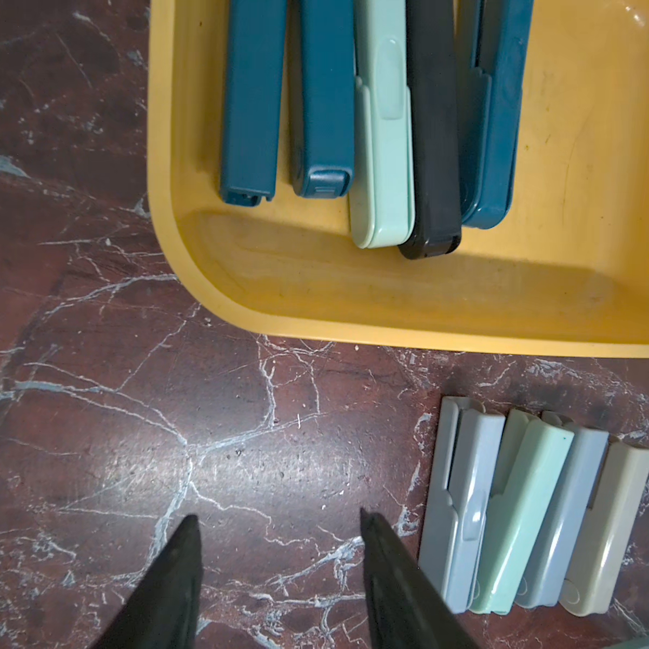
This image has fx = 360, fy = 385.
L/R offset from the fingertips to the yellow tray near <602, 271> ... right by 10.0 inches
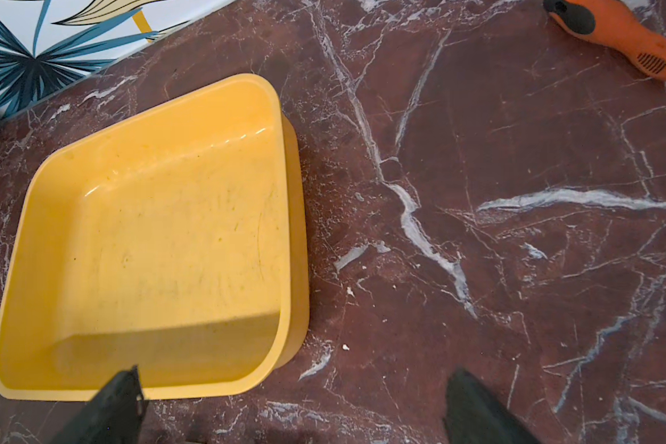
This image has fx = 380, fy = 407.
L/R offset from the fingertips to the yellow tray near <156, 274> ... left by 5.8 inches
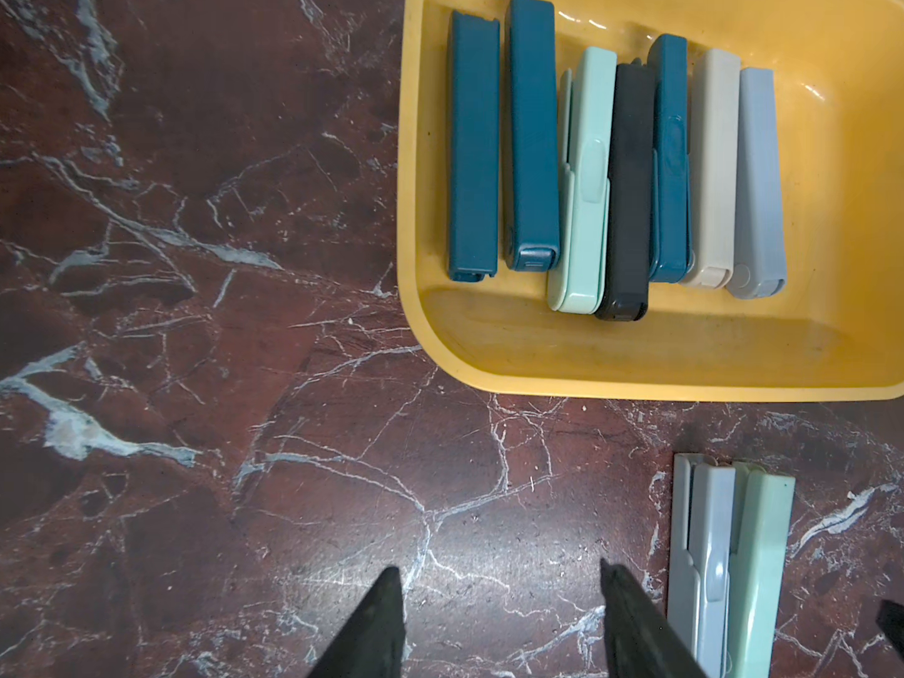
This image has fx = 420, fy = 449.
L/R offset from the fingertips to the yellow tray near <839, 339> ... right by 10.4 inches
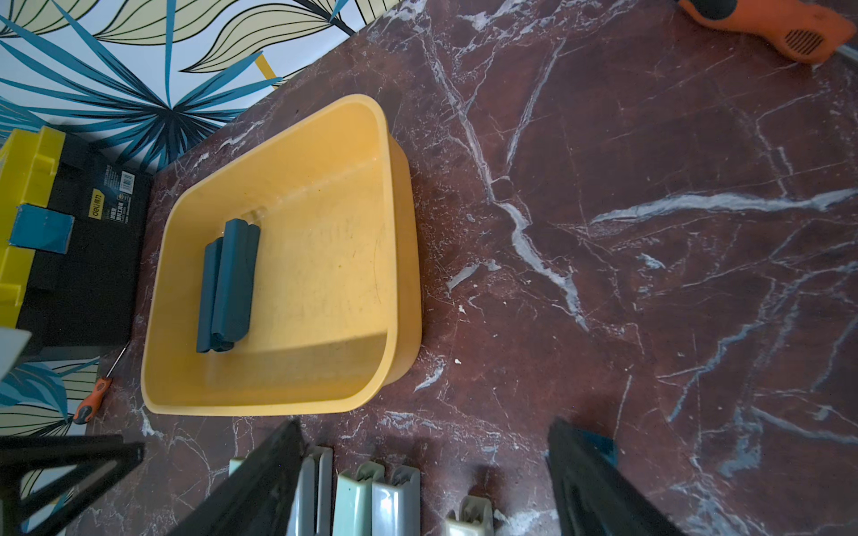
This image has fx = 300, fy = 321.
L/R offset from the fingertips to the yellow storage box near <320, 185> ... left by 5.0 inches
